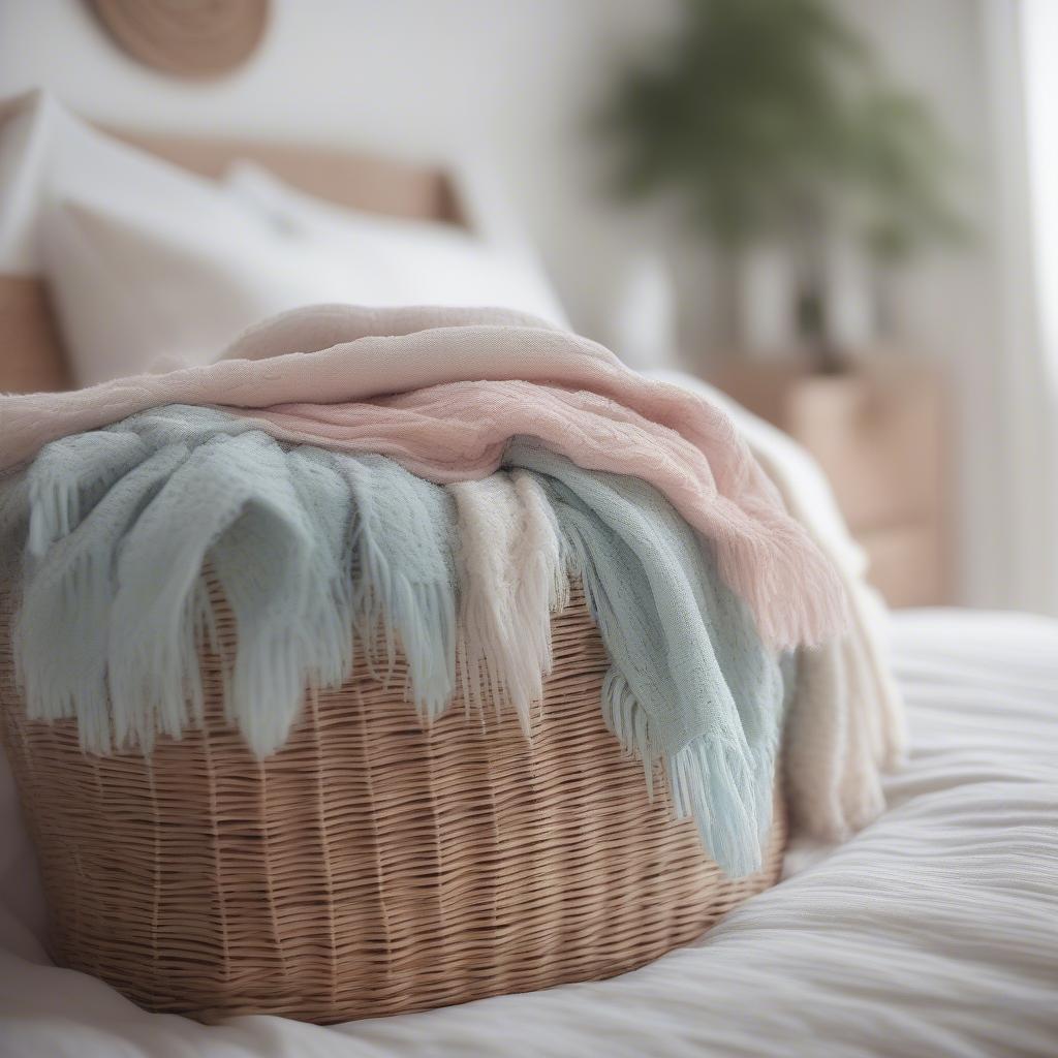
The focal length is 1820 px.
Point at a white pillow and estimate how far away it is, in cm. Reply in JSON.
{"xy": [401, 251], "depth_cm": 232.7}
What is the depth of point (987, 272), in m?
3.091
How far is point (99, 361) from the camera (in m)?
2.089
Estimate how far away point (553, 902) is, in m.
1.561
